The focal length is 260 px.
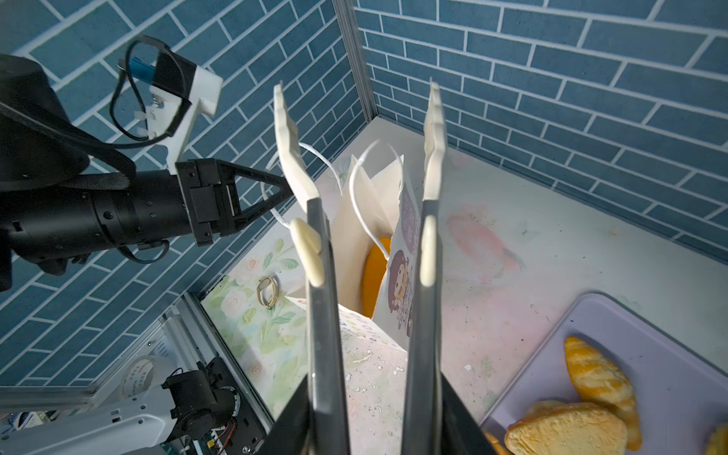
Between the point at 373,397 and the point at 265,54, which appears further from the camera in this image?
the point at 265,54

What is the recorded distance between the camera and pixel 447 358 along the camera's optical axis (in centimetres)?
47.6

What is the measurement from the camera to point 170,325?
64.8 cm

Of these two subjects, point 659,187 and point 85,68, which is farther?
point 659,187

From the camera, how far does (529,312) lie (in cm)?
48.0

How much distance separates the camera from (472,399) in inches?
17.31

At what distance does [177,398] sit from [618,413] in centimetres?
65.1

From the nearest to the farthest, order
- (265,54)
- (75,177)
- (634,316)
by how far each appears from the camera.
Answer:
(75,177), (634,316), (265,54)

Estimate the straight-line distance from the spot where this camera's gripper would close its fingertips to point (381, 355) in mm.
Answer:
444

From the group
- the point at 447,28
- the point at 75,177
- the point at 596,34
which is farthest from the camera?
the point at 447,28

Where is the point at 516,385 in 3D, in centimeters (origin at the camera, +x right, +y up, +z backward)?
(24.6, -23.2, -43.2)

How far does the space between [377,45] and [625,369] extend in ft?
2.643

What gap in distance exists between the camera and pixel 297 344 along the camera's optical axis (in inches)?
21.81

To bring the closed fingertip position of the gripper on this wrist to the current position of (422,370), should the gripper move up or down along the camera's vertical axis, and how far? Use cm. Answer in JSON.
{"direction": "up", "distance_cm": 1.7}

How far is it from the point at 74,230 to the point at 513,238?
0.633 meters

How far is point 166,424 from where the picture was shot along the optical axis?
361mm

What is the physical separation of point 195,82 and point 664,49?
21.61 inches

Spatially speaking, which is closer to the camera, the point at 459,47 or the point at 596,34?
the point at 596,34

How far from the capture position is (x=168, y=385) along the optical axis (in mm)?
403

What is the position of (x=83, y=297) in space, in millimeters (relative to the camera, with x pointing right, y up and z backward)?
(-583, -112, -519)

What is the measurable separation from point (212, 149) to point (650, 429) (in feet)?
2.954

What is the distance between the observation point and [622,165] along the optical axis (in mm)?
460

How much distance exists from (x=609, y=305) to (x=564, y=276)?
76 millimetres

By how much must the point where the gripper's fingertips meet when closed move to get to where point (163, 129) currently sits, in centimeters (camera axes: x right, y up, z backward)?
(-17.3, 13.7, -12.1)

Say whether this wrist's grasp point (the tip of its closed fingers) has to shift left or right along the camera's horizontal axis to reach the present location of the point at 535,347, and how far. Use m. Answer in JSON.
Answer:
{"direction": "right", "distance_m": 0.292}

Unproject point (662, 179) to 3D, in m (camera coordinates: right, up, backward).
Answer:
(0.495, 0.095, -0.433)

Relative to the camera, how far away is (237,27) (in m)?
0.495
